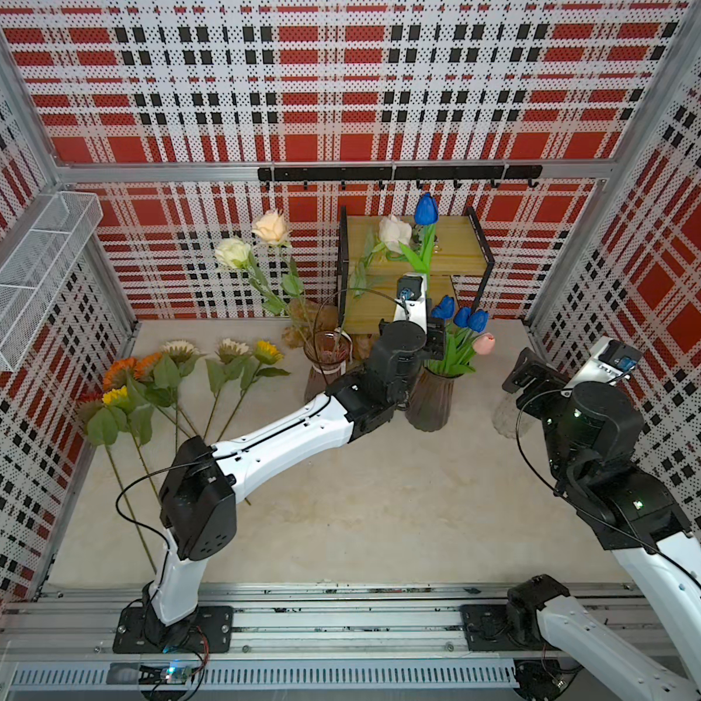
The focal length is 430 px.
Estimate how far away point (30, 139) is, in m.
0.844
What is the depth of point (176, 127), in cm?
86.3
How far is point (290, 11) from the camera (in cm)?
71.9
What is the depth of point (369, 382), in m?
0.608
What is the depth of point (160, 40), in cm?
75.0
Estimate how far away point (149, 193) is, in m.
0.977
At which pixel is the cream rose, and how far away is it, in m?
(273, 226), 0.780 m
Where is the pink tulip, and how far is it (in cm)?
(483, 344), 76.9 cm
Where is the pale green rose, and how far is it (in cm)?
(233, 252), 80.1 cm
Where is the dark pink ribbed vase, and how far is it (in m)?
(431, 414), 0.961 m
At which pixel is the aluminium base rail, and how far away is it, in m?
(288, 642), 0.743 m
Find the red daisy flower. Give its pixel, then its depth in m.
(86, 403), 1.008 m
